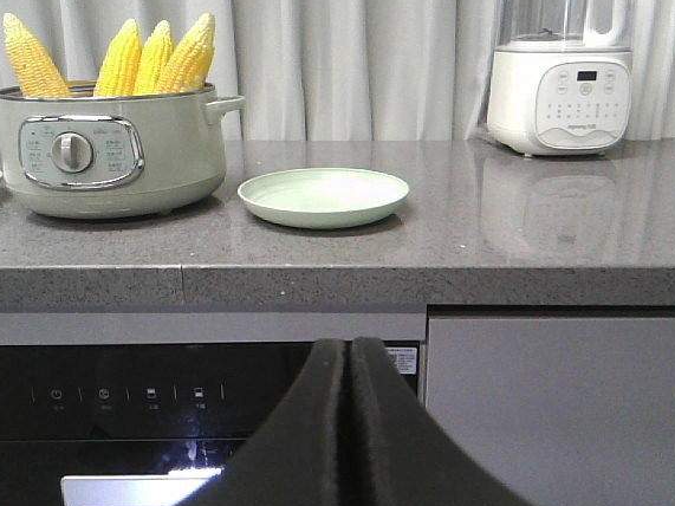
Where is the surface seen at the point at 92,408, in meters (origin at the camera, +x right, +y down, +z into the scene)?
(-0.246, 0.157, 0.604)

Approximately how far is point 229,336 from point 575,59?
2.183 ft

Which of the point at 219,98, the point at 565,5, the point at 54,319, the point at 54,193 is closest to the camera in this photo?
the point at 54,319

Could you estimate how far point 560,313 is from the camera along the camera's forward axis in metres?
0.556

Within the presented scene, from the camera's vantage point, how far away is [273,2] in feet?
3.432

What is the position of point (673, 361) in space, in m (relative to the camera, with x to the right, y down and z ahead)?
(0.326, 0.105, 0.568)

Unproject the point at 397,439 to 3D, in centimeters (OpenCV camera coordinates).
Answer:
(0.8, 2.5, 8.1)

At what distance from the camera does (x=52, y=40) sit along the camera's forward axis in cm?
109.0

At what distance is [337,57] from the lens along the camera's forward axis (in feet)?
3.526

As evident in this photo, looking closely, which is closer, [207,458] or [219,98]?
[207,458]

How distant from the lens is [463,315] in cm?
55.7

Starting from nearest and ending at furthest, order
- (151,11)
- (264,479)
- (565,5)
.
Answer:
(264,479), (565,5), (151,11)

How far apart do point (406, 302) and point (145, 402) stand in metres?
0.284

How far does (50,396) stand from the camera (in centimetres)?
59.9

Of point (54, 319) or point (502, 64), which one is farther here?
point (502, 64)

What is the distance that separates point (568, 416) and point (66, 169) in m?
0.559

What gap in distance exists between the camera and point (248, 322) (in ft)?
1.853

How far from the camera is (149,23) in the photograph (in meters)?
1.052

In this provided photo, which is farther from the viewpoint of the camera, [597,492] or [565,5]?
[565,5]

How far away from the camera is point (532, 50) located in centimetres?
90.0

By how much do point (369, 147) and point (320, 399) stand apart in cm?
99.1

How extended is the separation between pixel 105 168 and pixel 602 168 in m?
0.698

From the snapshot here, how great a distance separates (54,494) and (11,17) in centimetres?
54.1
